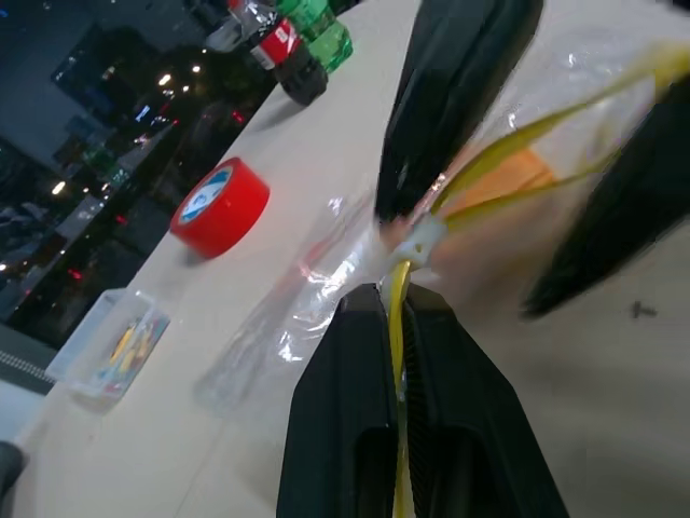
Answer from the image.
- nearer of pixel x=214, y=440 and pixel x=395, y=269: Pixel x=395, y=269.
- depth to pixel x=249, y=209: 433mm.
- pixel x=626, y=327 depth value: 141mm.
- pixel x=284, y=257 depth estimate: 342mm.
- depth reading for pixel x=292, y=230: 365mm.
